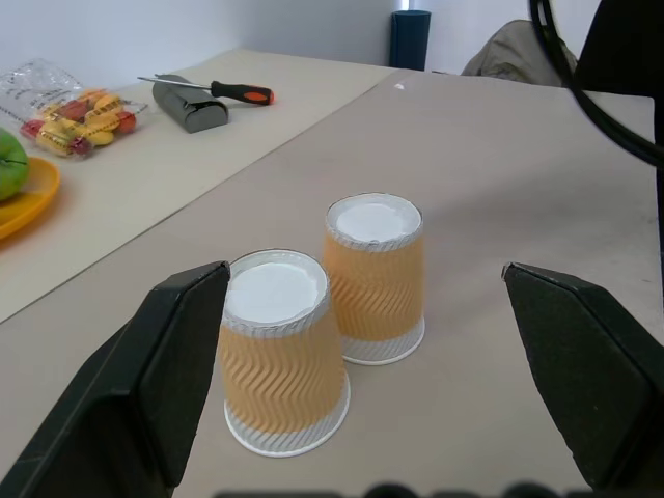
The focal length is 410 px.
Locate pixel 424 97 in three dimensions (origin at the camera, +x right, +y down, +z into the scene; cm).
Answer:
(14.8, -24.9, 65.1)

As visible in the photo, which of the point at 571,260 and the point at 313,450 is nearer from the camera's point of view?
the point at 313,450

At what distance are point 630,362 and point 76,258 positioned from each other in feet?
1.276

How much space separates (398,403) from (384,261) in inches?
3.21

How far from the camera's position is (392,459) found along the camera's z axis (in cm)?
20.5

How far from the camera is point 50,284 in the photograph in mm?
321

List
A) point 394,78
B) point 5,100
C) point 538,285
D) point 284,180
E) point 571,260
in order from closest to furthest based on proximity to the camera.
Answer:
1. point 538,285
2. point 571,260
3. point 284,180
4. point 5,100
5. point 394,78

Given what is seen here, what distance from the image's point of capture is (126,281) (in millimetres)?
321

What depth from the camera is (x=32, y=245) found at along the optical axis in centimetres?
36.2

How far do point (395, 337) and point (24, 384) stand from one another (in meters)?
0.230

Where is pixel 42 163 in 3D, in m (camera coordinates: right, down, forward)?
(-0.318, -0.097, 0.441)

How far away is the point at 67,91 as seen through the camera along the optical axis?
57.6 centimetres

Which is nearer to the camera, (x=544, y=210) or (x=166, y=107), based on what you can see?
(x=544, y=210)

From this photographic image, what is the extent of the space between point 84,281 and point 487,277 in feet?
1.033

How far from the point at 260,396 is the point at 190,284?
0.135 m

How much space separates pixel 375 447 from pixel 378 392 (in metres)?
0.033

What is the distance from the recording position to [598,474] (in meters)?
0.069

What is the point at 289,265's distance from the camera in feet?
0.659

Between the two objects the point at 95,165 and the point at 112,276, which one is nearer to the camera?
the point at 112,276

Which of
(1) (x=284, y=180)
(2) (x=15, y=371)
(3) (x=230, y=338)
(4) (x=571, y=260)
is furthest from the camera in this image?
(1) (x=284, y=180)

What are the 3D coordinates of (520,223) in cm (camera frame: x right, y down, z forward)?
(16.7, -2.5, 36.3)

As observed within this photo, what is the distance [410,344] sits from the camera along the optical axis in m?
0.259

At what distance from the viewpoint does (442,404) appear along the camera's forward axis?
0.229 meters
